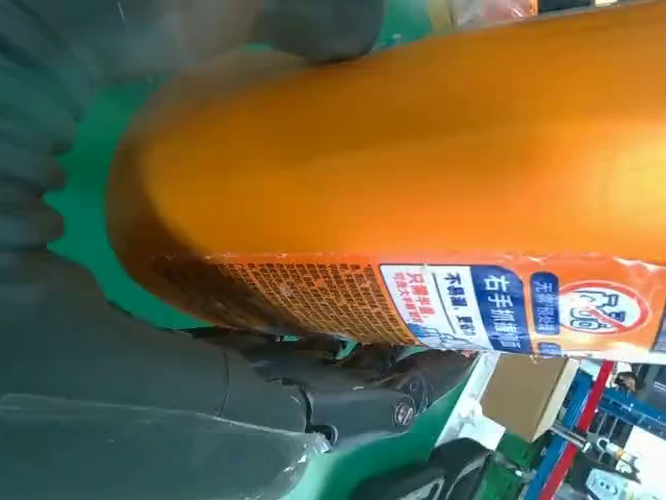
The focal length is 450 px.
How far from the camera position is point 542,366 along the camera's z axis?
846mm

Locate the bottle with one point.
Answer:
(472,146)

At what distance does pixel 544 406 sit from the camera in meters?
0.834

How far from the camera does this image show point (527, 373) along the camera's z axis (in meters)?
0.860

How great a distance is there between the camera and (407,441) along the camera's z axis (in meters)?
0.647
